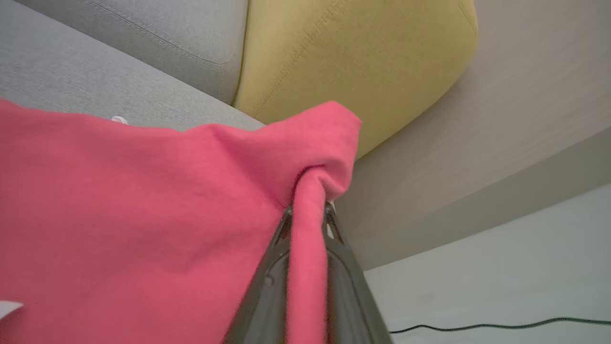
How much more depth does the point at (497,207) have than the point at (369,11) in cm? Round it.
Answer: 12 centimetres
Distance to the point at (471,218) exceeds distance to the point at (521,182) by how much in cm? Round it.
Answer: 9 centimetres
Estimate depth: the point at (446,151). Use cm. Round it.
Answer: 44 centimetres
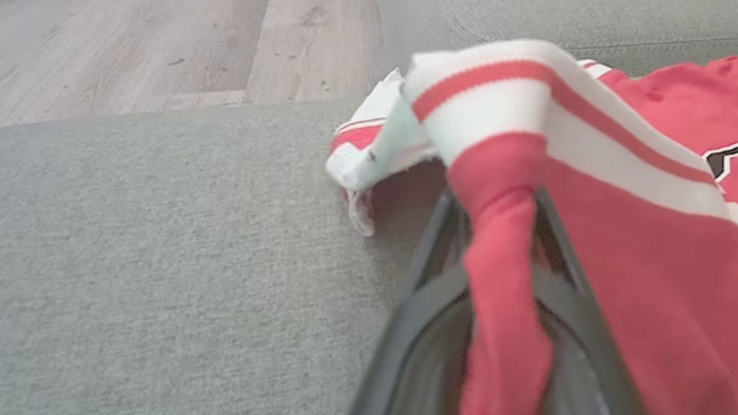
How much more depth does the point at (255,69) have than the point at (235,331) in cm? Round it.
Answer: 102 centimetres
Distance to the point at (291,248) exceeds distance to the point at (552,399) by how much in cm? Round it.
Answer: 16 centimetres
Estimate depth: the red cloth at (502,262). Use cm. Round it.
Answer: 7 centimetres
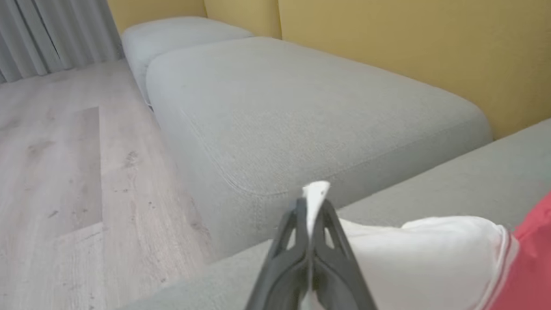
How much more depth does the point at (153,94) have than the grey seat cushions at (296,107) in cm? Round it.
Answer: 52 centimetres
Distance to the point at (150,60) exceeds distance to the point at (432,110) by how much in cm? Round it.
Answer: 81 centimetres
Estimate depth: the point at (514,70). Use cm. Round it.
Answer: 59 centimetres
